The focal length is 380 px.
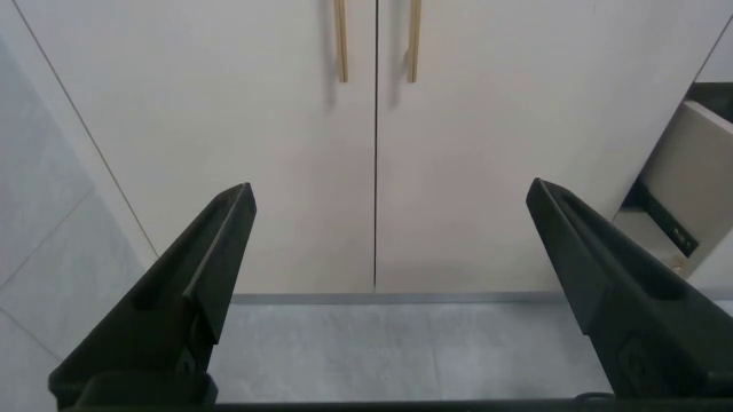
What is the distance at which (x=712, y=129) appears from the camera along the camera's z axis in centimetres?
47.6

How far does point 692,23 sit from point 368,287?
57.3cm

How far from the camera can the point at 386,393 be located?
696 millimetres

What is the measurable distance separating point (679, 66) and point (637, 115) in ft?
0.21

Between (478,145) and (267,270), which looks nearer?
(478,145)

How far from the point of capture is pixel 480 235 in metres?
0.61

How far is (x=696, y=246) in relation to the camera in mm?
539

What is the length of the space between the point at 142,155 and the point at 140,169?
27mm

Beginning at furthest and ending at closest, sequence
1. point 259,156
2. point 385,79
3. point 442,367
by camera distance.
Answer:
1. point 442,367
2. point 259,156
3. point 385,79

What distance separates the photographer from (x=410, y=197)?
55.9 cm

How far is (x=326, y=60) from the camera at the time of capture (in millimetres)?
427

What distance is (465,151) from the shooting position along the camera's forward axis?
50.7cm

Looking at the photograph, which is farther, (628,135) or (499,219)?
(499,219)

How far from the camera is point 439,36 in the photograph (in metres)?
0.41

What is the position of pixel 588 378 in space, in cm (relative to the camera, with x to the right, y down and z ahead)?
(42.4, 32.3, 70.8)

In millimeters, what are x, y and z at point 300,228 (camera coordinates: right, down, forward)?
(-103, 30, 599)

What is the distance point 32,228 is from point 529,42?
62.9 cm

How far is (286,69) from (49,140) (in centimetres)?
32.7

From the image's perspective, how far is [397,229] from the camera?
1.974ft

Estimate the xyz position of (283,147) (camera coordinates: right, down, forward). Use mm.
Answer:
(-109, -83, 502)

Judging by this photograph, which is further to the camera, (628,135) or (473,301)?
(473,301)

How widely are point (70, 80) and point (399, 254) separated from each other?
506 millimetres

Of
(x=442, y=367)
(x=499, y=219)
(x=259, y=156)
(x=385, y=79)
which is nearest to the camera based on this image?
(x=385, y=79)
